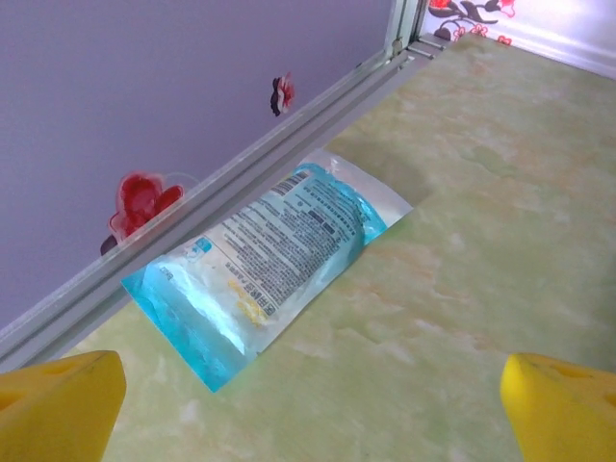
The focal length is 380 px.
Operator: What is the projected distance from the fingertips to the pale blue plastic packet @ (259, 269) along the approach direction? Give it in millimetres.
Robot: 117 millimetres
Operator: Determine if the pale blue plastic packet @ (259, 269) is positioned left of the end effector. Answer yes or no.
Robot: Yes
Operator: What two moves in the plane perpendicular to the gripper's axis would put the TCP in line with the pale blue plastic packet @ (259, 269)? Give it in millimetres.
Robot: Left: 32 millimetres, then down: 58 millimetres
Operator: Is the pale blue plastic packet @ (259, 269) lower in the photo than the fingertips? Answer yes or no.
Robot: No
